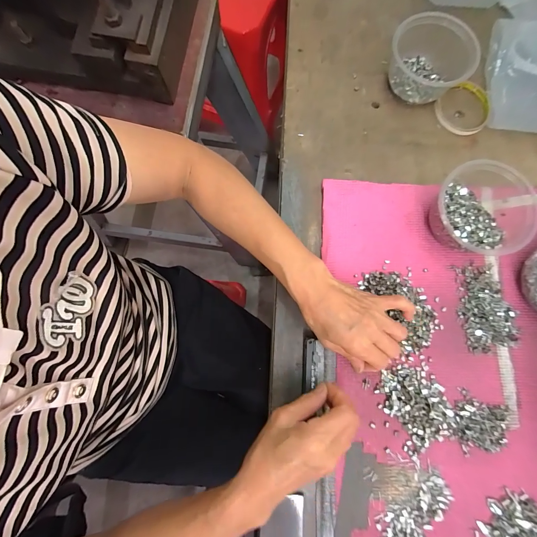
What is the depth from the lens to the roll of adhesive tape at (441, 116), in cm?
43.5
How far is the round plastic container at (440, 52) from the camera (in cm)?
41.6
